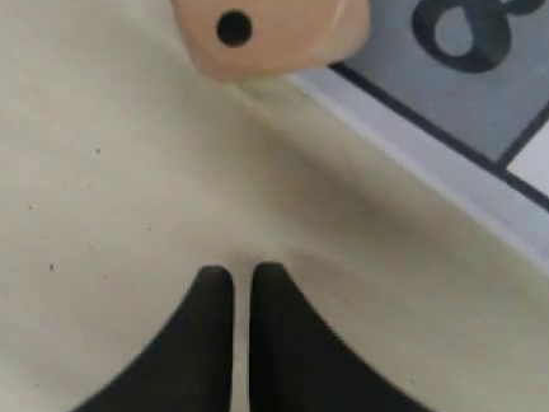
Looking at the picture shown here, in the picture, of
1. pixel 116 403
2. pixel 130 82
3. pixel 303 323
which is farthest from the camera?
pixel 130 82

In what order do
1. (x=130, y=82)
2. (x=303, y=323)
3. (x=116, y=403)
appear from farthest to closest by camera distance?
(x=130, y=82)
(x=303, y=323)
(x=116, y=403)

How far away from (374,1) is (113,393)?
8.7 cm

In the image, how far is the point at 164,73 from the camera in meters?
0.127

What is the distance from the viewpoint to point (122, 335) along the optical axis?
0.147 meters

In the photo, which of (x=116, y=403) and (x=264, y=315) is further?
(x=264, y=315)

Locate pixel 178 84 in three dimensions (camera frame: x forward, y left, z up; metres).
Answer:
(0.128, 0.020, 0.025)

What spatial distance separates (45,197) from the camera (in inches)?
5.38

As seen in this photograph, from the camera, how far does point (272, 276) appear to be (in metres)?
0.109

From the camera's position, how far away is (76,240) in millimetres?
140

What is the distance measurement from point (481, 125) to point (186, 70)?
0.060 m

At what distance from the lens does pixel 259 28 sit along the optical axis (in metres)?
0.099

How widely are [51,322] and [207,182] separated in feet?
0.170

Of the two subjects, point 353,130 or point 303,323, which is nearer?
point 303,323

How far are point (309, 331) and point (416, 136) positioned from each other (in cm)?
5.5

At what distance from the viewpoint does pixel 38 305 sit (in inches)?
5.72

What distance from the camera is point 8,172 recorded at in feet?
0.444

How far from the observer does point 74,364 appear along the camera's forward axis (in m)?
0.150

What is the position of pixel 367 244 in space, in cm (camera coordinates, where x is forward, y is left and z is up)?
(13.7, -2.0, -0.8)

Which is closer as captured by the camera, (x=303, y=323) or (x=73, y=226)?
(x=303, y=323)

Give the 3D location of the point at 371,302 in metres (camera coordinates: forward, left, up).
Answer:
(0.141, -0.021, -0.021)

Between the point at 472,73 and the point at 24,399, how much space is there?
0.127m

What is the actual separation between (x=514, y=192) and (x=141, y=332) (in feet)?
0.283
